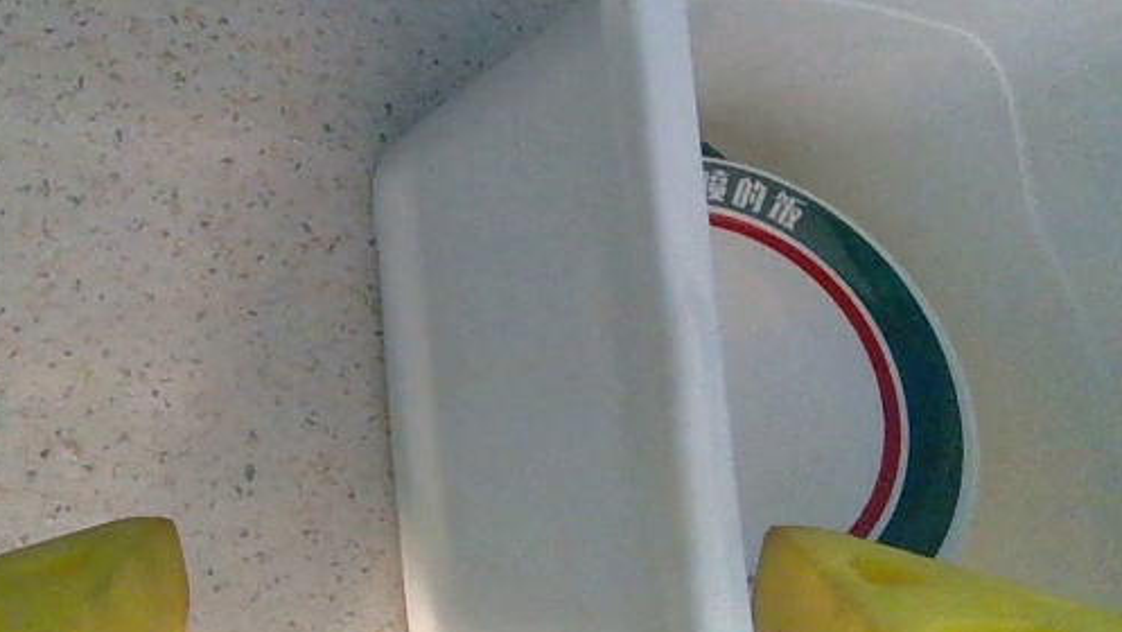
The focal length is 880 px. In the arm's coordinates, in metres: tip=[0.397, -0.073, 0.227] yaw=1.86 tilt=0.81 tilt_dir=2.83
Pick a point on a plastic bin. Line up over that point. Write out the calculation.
Plastic bin: pixel (935, 46)
Spot straight below the gripper: (122, 455)
Gap right in the picture ≈ 0.218 m
Gap up in the picture ≈ 0.131 m
Picture right, in the arm's axes = (cos(yaw), sin(yaw)) = (cos(1.86), sin(1.86)) = (-0.285, 0.958)
Picture up, in the arm's axes = (-sin(yaw), cos(yaw)) = (-0.958, -0.285)
Move = gap right · picture right + gap up · picture up = 0.218 · (-0.285, 0.958) + 0.131 · (-0.958, -0.285) = (-0.188, 0.172) m
New position = tip + move = (0.397, -0.073) + (-0.188, 0.172) = (0.209, 0.099) m
Distance to move = √((-0.188)² + 0.172²) = 0.255 m
Lined up before moving (within 0.02 m)? 0.255 ≥ 0.02, so no
